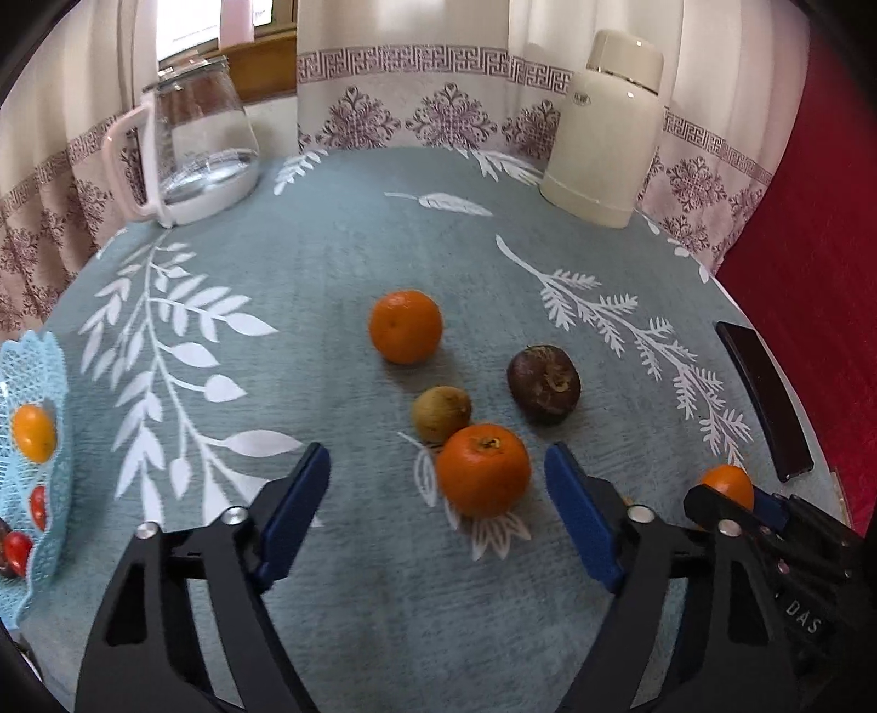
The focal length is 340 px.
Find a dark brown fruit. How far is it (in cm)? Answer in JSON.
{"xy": [543, 377], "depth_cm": 15.9}
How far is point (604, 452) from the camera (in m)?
0.16
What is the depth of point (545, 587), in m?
0.11
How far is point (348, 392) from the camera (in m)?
0.17
